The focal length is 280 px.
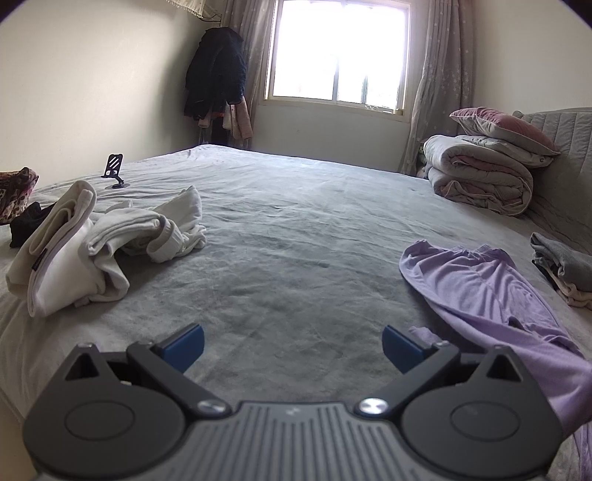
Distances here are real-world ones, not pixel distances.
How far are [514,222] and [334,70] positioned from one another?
2.32 m

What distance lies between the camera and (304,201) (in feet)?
2.25

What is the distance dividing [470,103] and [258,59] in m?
2.12

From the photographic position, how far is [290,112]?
246.4cm

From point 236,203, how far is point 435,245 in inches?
17.21

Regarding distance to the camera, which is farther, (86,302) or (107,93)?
(107,93)

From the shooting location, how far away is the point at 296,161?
143.5cm

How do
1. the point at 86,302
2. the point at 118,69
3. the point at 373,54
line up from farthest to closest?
the point at 373,54 > the point at 118,69 > the point at 86,302

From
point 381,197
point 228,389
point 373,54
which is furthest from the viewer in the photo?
point 373,54

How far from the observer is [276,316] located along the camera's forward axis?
0.27 meters

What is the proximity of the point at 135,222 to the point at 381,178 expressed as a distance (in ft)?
3.94

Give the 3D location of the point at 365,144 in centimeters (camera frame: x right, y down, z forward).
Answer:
(70.1, -111.2, 243.2)

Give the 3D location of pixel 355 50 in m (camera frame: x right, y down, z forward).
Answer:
(0.640, -2.123, 2.146)

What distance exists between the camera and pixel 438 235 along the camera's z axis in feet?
1.90

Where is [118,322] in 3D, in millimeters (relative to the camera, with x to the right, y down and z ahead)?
(-168, 60, 224)

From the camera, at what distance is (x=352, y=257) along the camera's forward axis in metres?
0.41

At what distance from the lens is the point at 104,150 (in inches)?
58.65

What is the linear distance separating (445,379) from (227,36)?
9.648 feet

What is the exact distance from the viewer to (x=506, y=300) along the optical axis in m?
0.32

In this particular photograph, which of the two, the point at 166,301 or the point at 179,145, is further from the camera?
the point at 179,145

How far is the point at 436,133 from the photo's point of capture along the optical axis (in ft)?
6.91

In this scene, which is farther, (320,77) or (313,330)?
(320,77)

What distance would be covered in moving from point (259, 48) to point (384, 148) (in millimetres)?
1625
